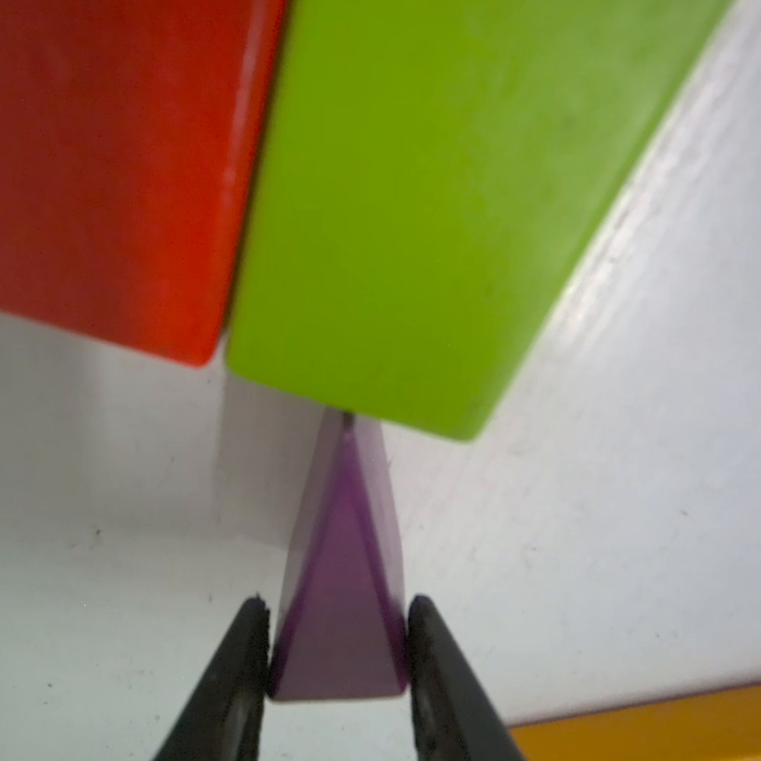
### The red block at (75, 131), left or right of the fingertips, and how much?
Left by 2.2 cm

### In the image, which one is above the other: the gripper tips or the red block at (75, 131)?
The red block at (75, 131)

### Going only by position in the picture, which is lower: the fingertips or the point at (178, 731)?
The point at (178, 731)

